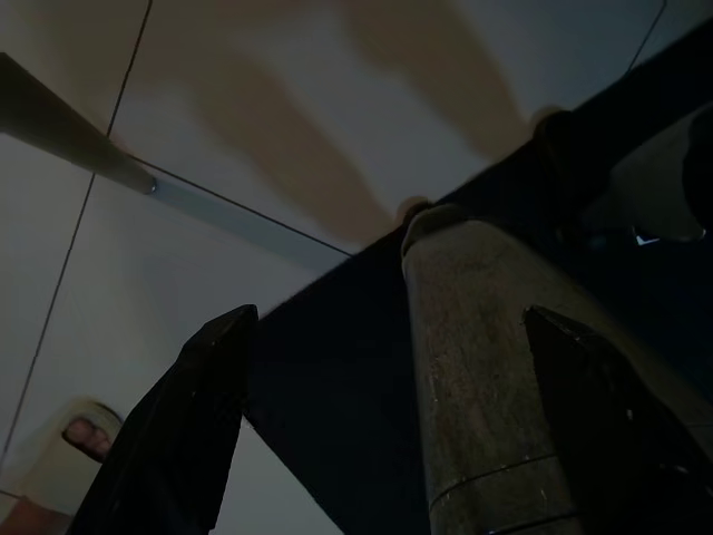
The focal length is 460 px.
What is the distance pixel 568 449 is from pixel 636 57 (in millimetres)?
615

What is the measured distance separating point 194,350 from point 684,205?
34.7 cm

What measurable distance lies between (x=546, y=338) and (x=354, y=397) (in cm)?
42.0

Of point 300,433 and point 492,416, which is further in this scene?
point 300,433

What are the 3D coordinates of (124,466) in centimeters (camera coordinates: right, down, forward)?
(-3.4, 2.9, 6.5)

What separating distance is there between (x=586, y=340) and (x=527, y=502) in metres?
0.035

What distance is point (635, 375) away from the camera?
0.261 ft

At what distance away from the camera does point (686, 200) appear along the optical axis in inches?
12.04

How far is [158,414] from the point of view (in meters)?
0.072

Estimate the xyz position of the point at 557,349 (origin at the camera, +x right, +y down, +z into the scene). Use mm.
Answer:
(42, 18, 97)

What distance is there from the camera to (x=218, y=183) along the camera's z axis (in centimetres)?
55.6

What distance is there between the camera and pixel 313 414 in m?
0.499

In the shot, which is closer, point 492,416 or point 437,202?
point 492,416

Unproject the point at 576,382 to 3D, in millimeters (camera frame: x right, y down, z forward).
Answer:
(42, 23, 88)

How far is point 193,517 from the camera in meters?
0.074

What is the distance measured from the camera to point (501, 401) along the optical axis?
0.111 metres

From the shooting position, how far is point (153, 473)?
0.065m

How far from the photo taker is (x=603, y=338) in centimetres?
8.8

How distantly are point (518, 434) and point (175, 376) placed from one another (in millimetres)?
75

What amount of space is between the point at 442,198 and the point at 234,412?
49.5 centimetres
